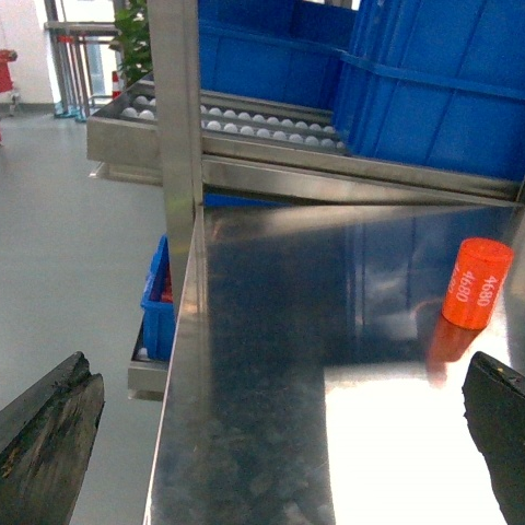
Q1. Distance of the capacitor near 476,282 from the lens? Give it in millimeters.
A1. about 427 millimeters

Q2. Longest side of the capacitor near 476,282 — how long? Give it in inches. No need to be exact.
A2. about 4 inches

